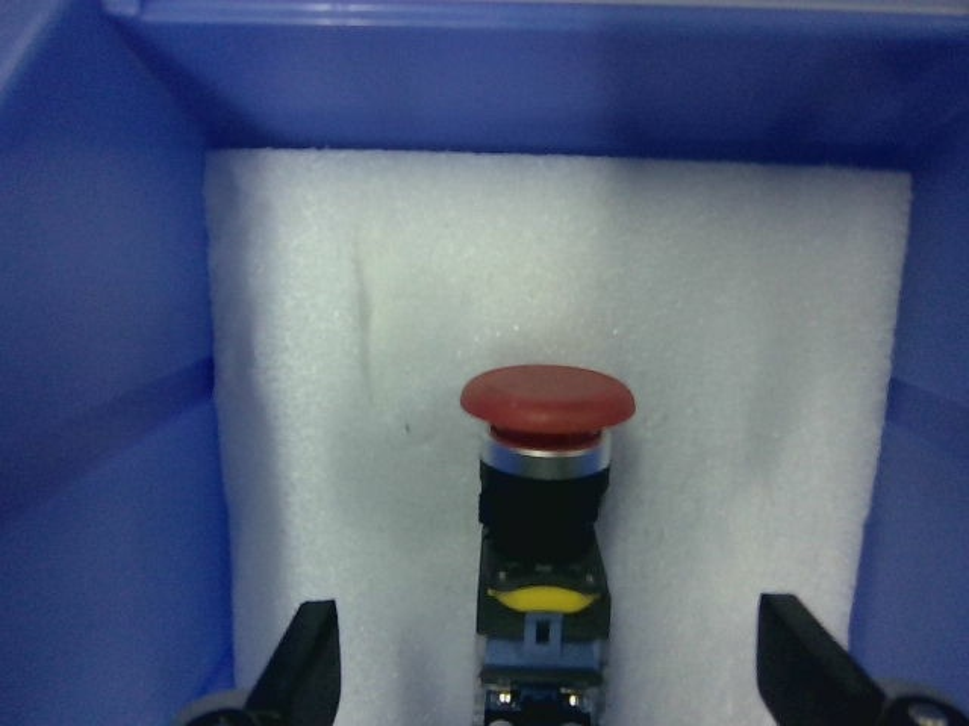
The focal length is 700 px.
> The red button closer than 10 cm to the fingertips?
Yes
